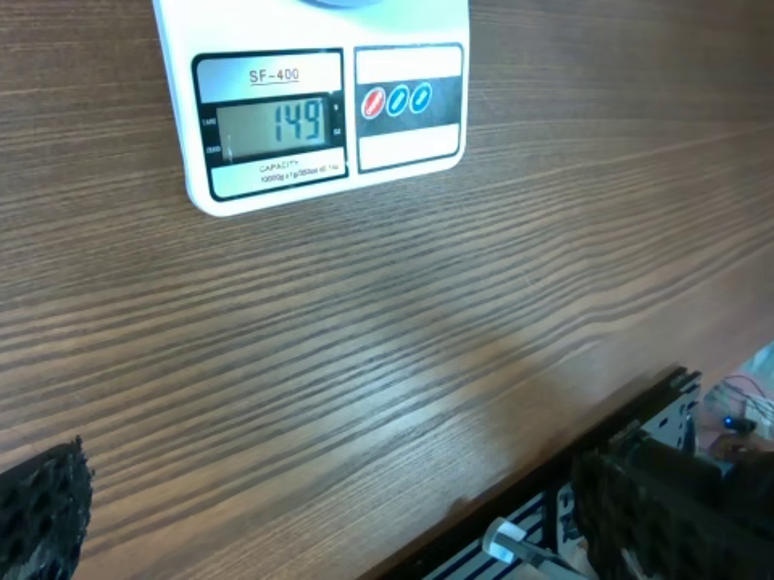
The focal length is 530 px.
I'm wondering whether the display at (266, 128) is less wide than 0.008m. Answer yes or no. no
Range to the display at (266, 128)? Give it in meters. No need to be exact. 0.21
